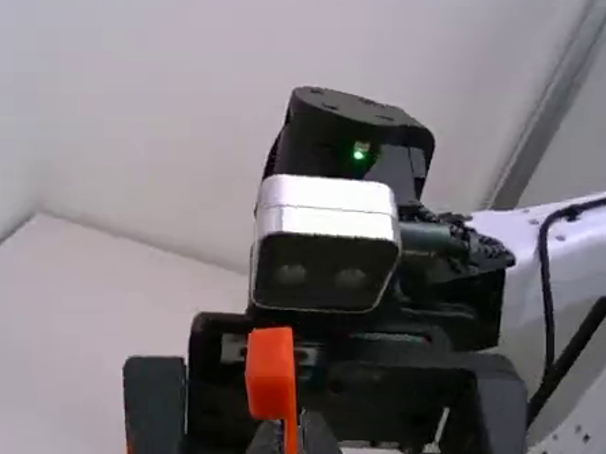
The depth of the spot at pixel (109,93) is 88 centimetres.
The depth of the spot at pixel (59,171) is 93 centimetres.
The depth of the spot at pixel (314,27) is 84 centimetres.
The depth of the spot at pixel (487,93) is 88 centimetres.
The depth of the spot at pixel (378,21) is 83 centimetres.
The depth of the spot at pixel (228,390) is 20 centimetres.
